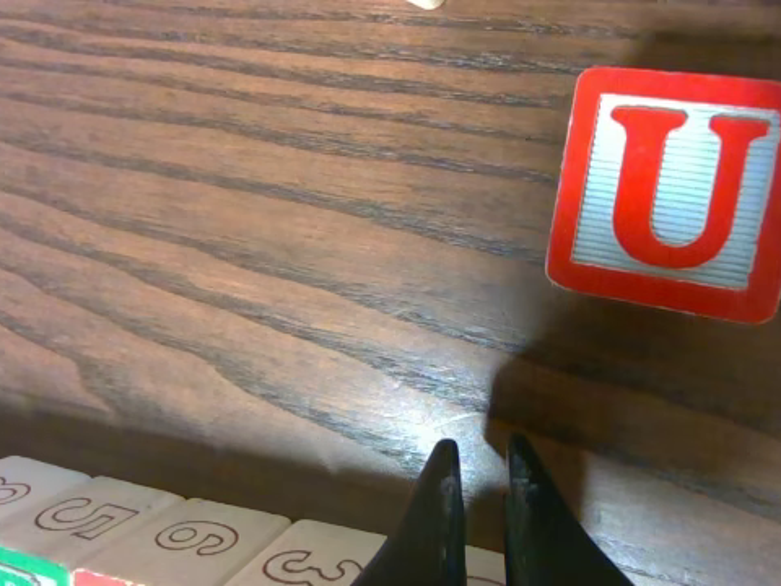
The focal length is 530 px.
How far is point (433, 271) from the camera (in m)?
0.110
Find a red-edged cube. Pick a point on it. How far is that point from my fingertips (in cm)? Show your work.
Where the fingertips would meet: at (467, 484), depth: about 9.5 cm
Red-edged cube: at (692, 147), depth: about 6.7 cm
Forward = object depth - fingertip depth = 6.7 - 9.5 = -2.8 cm
Right of the fingertips: about 2.9 cm
Down from the fingertips: about -5.3 cm
Straight-line distance = sqrt(forward^2 + right^2 + down^2) = sqrt((-2.8)^2 + 2.9^2 + (-5.3)^2) = 6.7 cm
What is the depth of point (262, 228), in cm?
12.0
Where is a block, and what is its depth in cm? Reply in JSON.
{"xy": [189, 551], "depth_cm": 10.9}
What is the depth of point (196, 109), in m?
0.122
